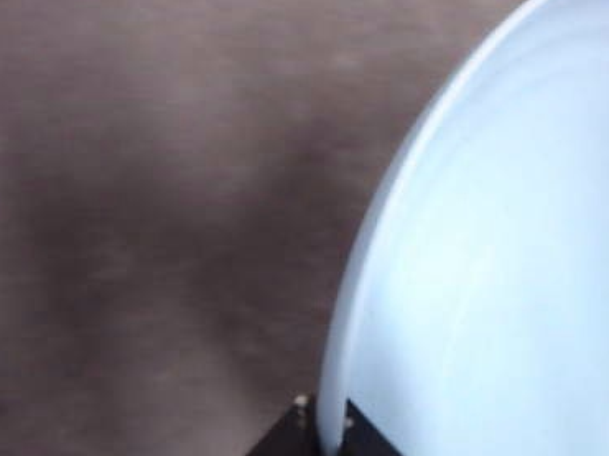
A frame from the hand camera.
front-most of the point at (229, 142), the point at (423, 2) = the point at (229, 142)
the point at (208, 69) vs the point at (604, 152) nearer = the point at (604, 152)
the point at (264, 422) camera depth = 28.8 centimetres
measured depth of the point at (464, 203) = 16.3 centimetres
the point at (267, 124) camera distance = 34.1 centimetres
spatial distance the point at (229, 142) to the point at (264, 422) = 12.4 centimetres
